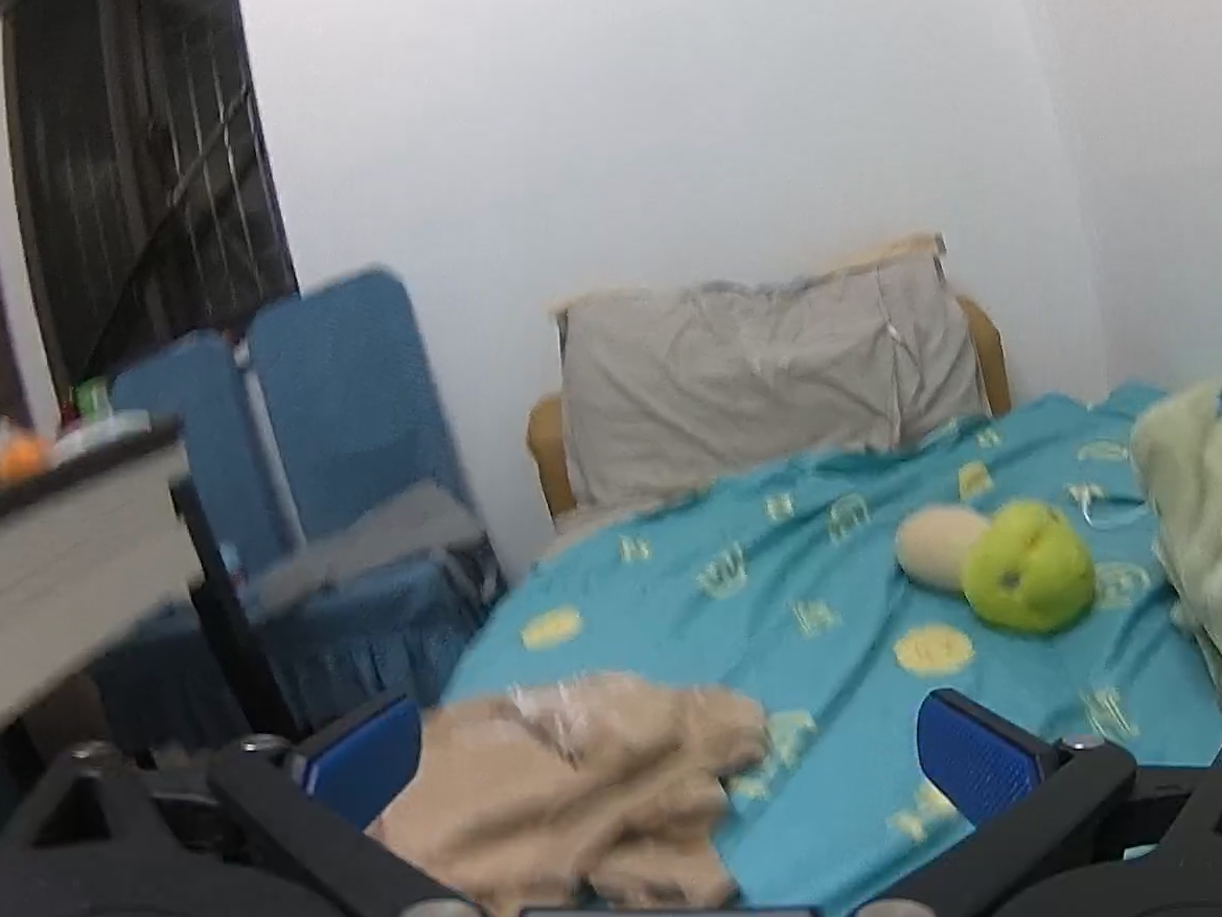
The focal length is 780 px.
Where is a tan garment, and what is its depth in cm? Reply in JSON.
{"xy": [550, 791], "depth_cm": 45.3}
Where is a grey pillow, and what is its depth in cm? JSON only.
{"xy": [689, 385], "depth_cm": 118.6}
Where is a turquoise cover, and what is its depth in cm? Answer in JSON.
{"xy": [770, 588], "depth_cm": 77.0}
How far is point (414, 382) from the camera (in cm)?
144.0
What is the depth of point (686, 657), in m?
0.696
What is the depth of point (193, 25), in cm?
134.9
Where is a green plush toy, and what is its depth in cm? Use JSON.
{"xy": [1020, 565], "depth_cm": 58.3}
